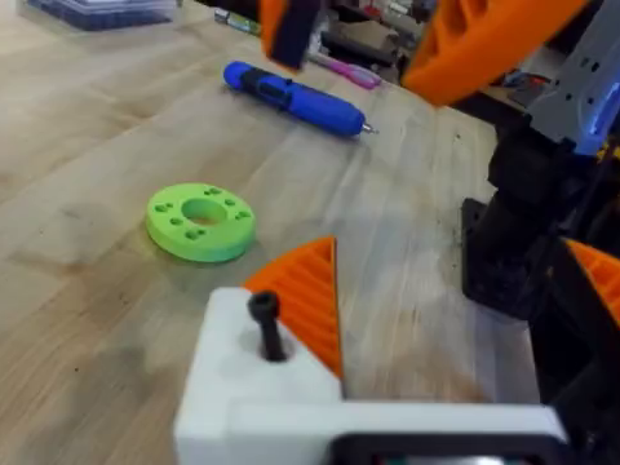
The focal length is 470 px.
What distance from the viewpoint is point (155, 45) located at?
70.8 cm

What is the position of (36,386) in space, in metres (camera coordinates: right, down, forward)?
(-0.149, 0.085, 0.265)

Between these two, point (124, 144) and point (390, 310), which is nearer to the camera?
point (390, 310)

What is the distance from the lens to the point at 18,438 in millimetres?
242

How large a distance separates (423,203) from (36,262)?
16.16 inches

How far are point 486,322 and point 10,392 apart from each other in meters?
0.363

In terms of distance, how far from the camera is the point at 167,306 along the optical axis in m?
0.334

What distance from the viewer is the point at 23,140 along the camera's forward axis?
0.437m

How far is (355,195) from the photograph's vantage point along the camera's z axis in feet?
1.768

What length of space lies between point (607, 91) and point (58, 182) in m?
0.451

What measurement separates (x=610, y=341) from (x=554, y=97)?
1.078 ft

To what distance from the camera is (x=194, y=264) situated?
374 millimetres

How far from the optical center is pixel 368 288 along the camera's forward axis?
415mm

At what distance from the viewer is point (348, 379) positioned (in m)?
0.330

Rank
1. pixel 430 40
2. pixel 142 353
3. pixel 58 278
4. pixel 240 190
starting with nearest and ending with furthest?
1. pixel 430 40
2. pixel 142 353
3. pixel 58 278
4. pixel 240 190

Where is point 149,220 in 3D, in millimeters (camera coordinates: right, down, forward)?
(-126, -10, 376)

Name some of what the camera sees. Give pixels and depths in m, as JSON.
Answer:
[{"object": "black screw", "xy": [268, 323], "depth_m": 0.148}]

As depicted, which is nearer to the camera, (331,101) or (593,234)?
(331,101)
